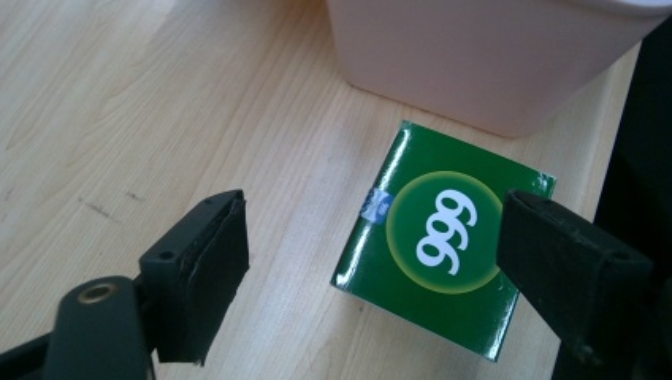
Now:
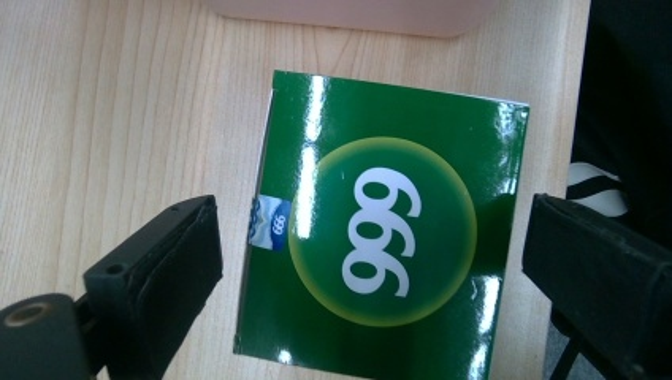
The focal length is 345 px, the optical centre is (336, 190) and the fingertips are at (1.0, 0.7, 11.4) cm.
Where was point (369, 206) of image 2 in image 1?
[443, 211]
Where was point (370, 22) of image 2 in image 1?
[452, 111]
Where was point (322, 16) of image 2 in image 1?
[420, 99]
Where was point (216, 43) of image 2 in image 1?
[341, 101]
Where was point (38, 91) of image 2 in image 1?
[212, 101]
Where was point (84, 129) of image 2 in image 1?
[233, 132]
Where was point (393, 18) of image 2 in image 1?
[470, 110]
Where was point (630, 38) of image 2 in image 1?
[644, 175]
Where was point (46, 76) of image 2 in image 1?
[221, 93]
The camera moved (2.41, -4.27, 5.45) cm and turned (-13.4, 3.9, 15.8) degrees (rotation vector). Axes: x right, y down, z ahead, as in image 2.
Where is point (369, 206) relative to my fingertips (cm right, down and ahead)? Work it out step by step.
Match in image 1: (443, 211)
Lens distortion: small
Without the rotation = (443, 211) rotated by (13.4, -3.9, -15.8) degrees = (411, 104)
Parallax in y = 104 − 206 = -102 px
Pixels from centre = 104 − 190 = -86 px
Depth = (focal length × move down − pixels from centre × move ahead) / parallax = (345 × (-4.27) − (-86) × 5.45) / (-102) = (-1473.15 − (-468.7)) / (-102) = -1004.45 / (-102) = 9.8 cm
Right of the camera = (x − centre x) × depth / focal length = (369 − 336) × 9.8 / 345 = 0.9 cm
Down from the camera = (y − centre y) × depth / focal length = (206 − 190) × 9.8 / 345 = 0.5 cm
Offset = (right, down, depth) − fingertips = (0.9, 0.5, 9.8) − (1.0, 0.7, 11.4) = (-0.1, -0.2, -1.6) cm
Between the fingers? yes
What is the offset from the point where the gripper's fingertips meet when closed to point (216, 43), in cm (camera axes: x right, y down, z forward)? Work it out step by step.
Match in image 1: (341, 101)
Lens distortion: small
Without the rotation = (341, 101) rotated by (13.4, -3.9, -15.8) degrees = (278, 14)
Parallax in x = 278 − 216 = 62 px
Pixels from centre = 278 − 336 = -58 px
Depth = (focal length × move right − pixels from centre × move ahead) / parallax = (345 × 2.41 − (-58) × 5.45) / 62 = (831.45 − (-316.1)) / 62 = 1147.55 / 62 = 18.5 cm
Right of the camera = (x − centre x) × depth / focal length = (216 − 336) × 18.5 / 345 = -6.4 cm
Down from the camera = (y − centre y) × depth / focal length = (43 − 190) × 18.5 / 345 = -7.9 cm
Offset = (right, down, depth) − fingertips = (-6.4, -7.9, 18.5) − (1.0, 0.7, 11.4) = (-7.4, -8.6, 7.1) cm
Between the fingers? no
